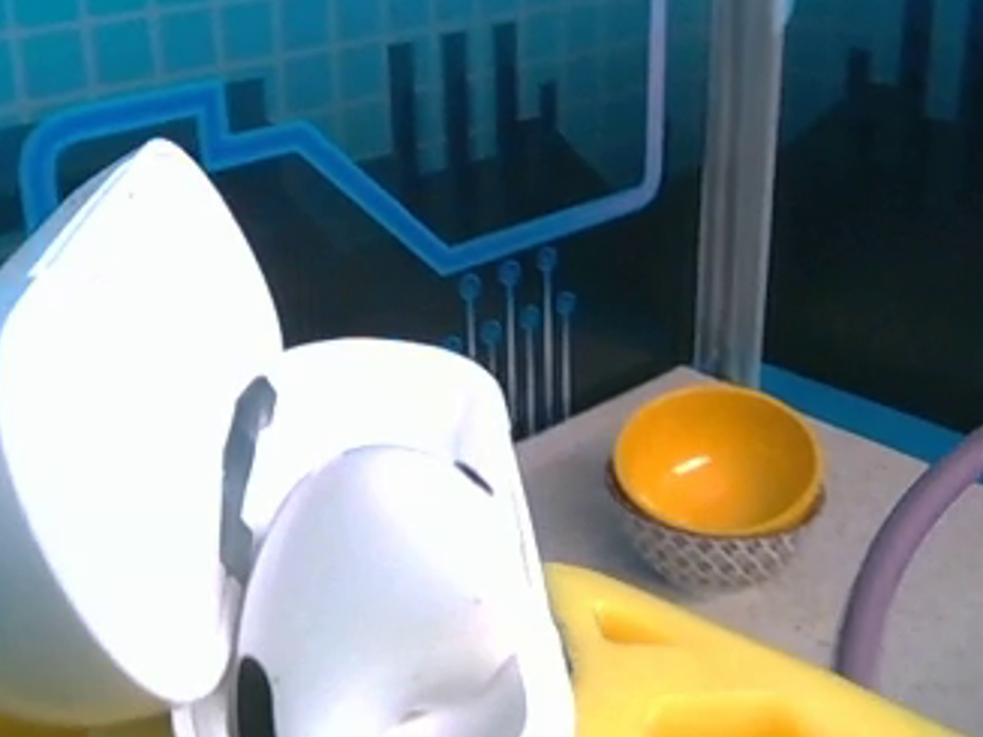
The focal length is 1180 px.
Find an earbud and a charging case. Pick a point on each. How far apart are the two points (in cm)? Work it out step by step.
Earbud: at (383, 618), depth ≈ 5.9 cm
Charging case: at (46, 455), depth ≈ 5.3 cm
Offset in the image plane ≈ 1.8 cm
Depth offset = 5.9 - 5.3 = 0.6 cm
Total distance = sqrt(offset in the image plane^2 + depth offset^2) = sqrt(1.8^2 + 0.6^2) = 1.9 cm
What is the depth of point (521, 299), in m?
0.81
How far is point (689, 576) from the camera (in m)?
0.64
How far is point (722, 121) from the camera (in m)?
0.89
